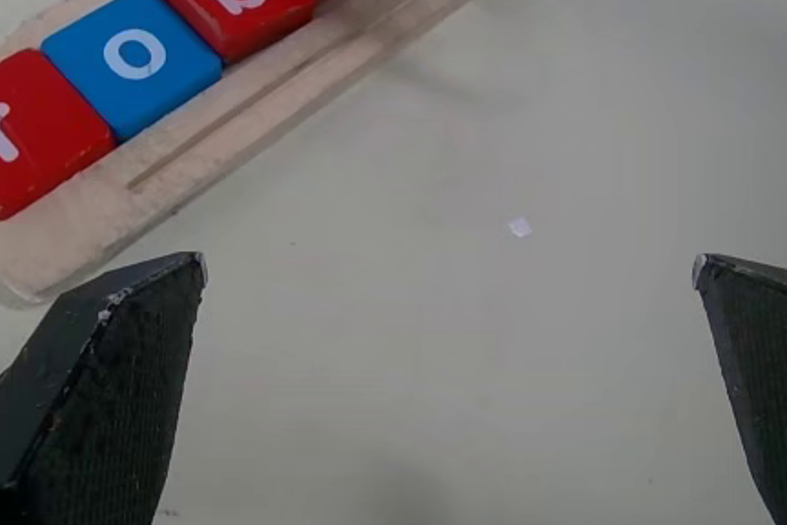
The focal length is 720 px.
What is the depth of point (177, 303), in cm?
9.2
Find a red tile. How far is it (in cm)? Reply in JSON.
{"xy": [15, 132], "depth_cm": 16.0}
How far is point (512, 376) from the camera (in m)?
0.16
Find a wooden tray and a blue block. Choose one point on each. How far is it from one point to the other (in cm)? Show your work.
Wooden tray: pixel (28, 256), depth ≈ 15.4 cm
Blue block: pixel (133, 59), depth ≈ 17.2 cm
Offset across the image ≈ 4.9 cm
Depth offset = 17.2 − 15.4 = 1.8 cm
Straight-line distance = √(offset across the image² + depth offset²) = √(4.9² + 1.8²) = 5.2 cm
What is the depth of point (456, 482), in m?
0.15
